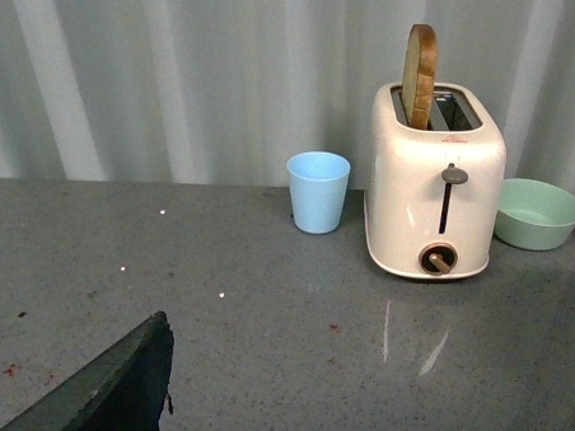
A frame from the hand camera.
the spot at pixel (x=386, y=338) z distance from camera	18.9 inches
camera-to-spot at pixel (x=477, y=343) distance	18.4 inches
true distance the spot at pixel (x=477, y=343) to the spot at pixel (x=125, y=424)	17.6 inches
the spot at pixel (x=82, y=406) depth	2.9 inches
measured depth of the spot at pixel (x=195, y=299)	21.1 inches
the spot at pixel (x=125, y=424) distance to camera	3.2 inches
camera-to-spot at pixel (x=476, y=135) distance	19.2 inches
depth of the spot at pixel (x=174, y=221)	26.4 inches
